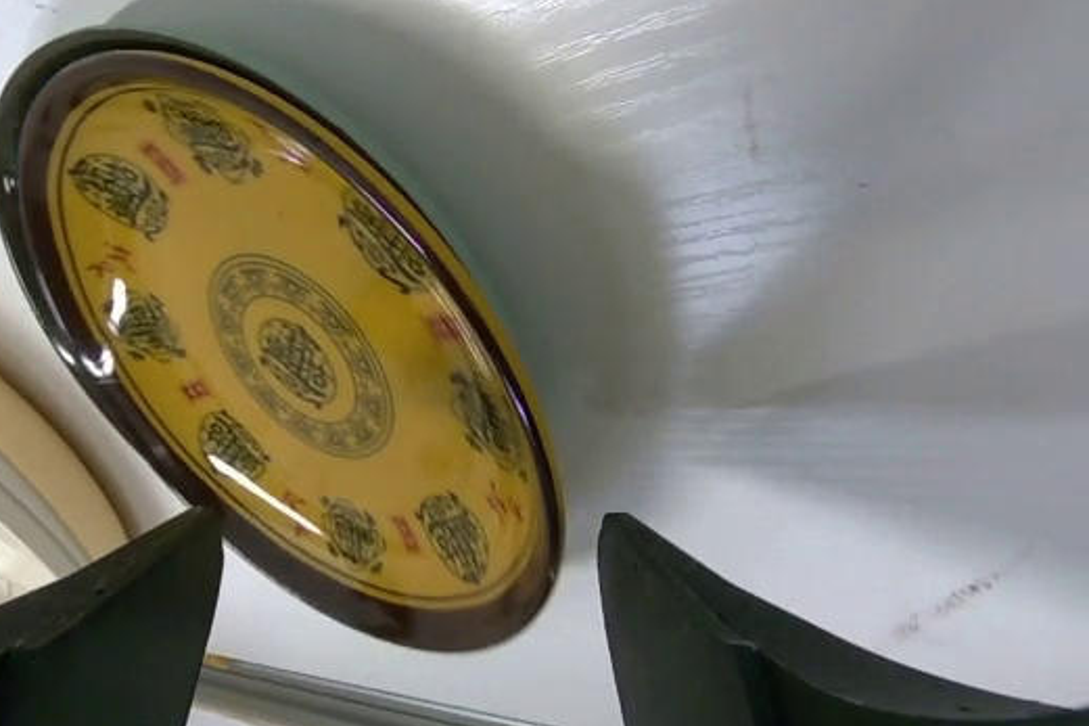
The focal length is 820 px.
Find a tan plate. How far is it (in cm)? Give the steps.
Pixel: (249, 298)
Edges: (30, 61), (537, 607)
Apparent size = √((537 − 30)² + (607 − 61)²) = 745 px
Actual size ≈ 15.3 cm
Depth = focal length × actual size / apparent size = 820 × 15.3 / 745 = 16.8 cm
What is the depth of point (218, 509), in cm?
24.2
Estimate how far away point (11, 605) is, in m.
0.097
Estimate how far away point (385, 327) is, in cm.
16.7
